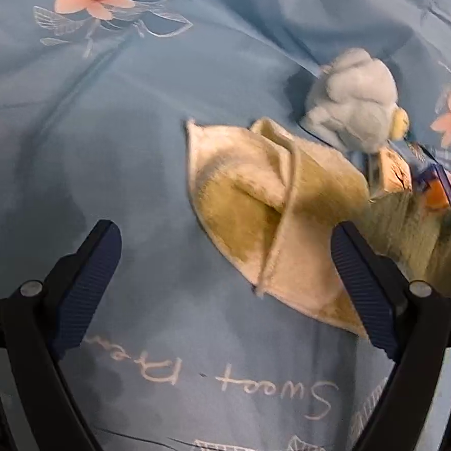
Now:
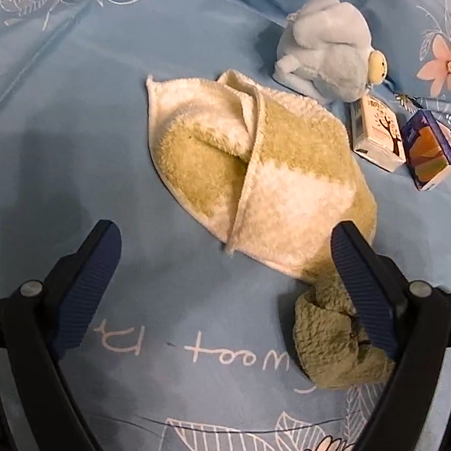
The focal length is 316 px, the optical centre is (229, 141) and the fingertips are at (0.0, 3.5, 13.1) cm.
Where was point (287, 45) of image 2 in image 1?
[318, 96]
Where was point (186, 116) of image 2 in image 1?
[229, 167]
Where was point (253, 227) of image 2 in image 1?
[283, 272]
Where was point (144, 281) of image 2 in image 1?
[179, 315]
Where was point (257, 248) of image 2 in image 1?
[285, 292]
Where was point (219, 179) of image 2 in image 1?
[253, 227]
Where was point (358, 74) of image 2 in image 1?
[381, 130]
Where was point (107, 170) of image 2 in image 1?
[147, 210]
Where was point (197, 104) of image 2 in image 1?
[237, 154]
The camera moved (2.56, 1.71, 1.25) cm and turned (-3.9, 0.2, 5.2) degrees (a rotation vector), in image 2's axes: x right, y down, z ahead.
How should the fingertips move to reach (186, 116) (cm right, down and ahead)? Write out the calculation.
Match in image 1: (229, 167)
Lens distortion: small
Corrected for the turn = (229, 167) rotated by (3.9, -0.2, -5.2) degrees = (229, 145)
Parallax in x = 229 - 186 = 43 px
Pixels from centre = 229 - 229 = 0 px
Depth = (focal length * move right - pixels from centre * move ahead) / parallax = (316 * 2.56 - 0 * 1.25) / 43 = (808.96 - 0) / 43 = 808.96 / 43 = 18.8 cm
Right of the camera = (x - centre x) * depth / focal length = (186 - 229) * 18.8 / 316 = -2.6 cm
Down from the camera = (y - centre y) * depth / focal length = (116 - 141) * 18.8 / 316 = -1.5 cm
From the fingertips = (right, down, depth) - fingertips = (-2.6, -1.5, 18.8) - (0.0, 3.5, 13.1) = (-2.6, -5.0, 5.7) cm
Between the fingers? no
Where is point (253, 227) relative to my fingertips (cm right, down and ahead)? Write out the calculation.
Match in image 1: (283, 272)
Lens distortion: too large to triangulate
Depth ~ 17.8 cm
Right of the camera = (x - centre x) * depth / focal length = (253 - 229) * 17.8 / 316 = 1.4 cm
Down from the camera = (y - centre y) * depth / focal length = (227 - 141) * 17.8 / 316 = 4.8 cm
From the fingertips = (right, down, depth) - fingertips = (1.4, 4.8, 17.8) - (0.0, 3.5, 13.1) = (1.4, 1.3, 4.7) cm
Between the fingers? no
